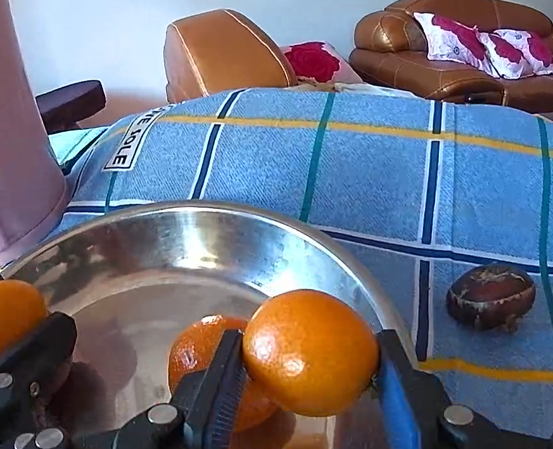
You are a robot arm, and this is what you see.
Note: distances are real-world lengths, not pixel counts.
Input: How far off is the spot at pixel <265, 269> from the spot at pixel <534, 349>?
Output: Best guess: 14.9 cm.
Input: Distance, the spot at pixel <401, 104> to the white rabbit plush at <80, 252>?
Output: I can't spot any white rabbit plush.
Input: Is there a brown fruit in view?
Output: Yes.
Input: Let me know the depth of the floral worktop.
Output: The camera can't see the floral worktop from here.
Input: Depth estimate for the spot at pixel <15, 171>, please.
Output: 25.7 cm.
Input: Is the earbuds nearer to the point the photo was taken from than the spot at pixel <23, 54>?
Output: I can't spot any earbuds.
